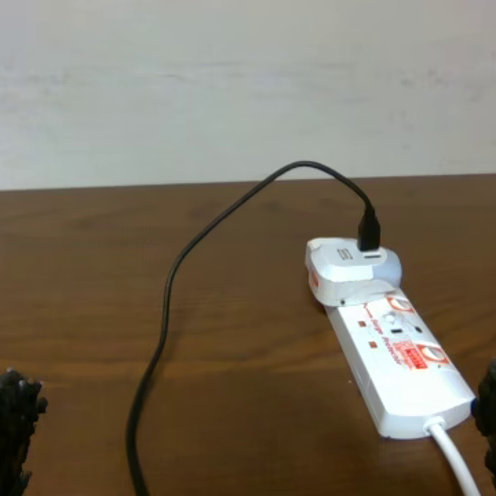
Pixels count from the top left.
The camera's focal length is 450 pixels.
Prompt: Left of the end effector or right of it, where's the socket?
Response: Looks like right.

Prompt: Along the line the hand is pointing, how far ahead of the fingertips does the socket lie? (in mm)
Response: Estimated 179 millimeters.

